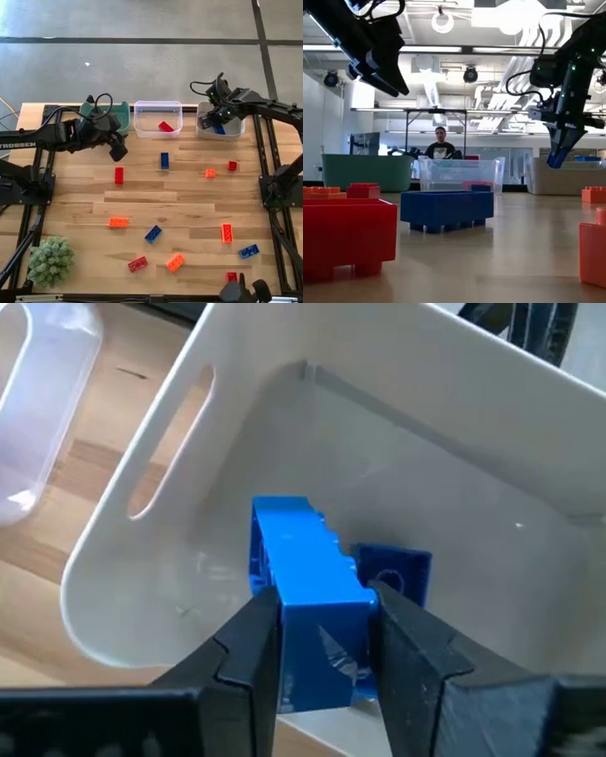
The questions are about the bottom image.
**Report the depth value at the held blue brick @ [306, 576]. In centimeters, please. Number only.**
9.7

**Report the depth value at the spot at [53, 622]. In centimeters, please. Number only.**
19.6

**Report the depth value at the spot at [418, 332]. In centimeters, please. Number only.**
13.2

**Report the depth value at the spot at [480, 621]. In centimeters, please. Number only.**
20.5

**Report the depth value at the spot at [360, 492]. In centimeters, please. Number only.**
19.9

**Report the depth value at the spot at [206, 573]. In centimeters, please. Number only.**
20.0

